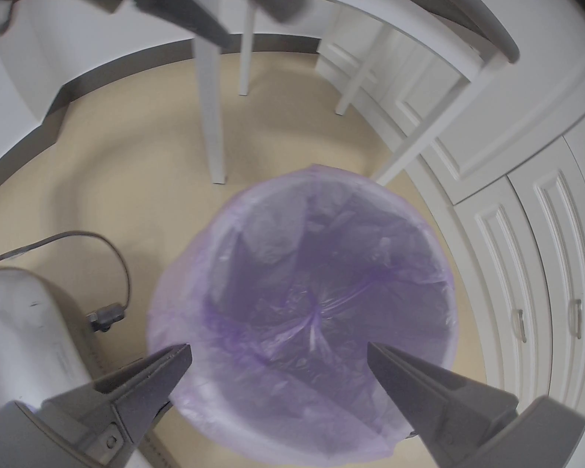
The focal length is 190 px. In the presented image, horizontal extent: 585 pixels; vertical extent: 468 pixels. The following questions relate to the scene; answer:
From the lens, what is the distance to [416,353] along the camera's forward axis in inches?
5.86

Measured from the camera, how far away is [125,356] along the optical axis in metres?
0.225

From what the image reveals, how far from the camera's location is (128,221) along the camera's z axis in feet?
1.036

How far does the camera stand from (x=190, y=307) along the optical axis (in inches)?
3.68

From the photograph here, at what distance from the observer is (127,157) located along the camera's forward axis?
1.201ft

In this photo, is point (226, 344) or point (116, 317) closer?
point (226, 344)

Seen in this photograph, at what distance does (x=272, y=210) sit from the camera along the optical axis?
0.146 m

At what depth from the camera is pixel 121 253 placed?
11.46 inches

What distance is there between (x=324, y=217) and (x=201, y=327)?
0.447ft

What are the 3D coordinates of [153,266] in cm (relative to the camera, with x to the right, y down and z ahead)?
(-25.9, 5.7, 30.1)

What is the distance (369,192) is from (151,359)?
18.8 cm

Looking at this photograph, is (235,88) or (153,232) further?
(235,88)

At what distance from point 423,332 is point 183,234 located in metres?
0.401

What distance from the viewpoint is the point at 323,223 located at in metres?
0.183

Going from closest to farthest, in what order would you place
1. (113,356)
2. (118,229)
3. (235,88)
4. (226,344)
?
(226,344), (113,356), (118,229), (235,88)

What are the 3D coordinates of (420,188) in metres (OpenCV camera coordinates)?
(0.415, -0.153, 0.561)

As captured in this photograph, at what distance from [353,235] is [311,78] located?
818 mm

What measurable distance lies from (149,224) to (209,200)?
0.133 m

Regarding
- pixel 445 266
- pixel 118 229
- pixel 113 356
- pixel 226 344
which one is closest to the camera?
pixel 226 344

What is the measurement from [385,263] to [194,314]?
18.6cm

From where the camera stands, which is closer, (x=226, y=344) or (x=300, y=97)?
(x=226, y=344)

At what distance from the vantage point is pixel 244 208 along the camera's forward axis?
128 millimetres

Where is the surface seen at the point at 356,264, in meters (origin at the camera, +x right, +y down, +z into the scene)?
(0.074, 0.033, 0.213)
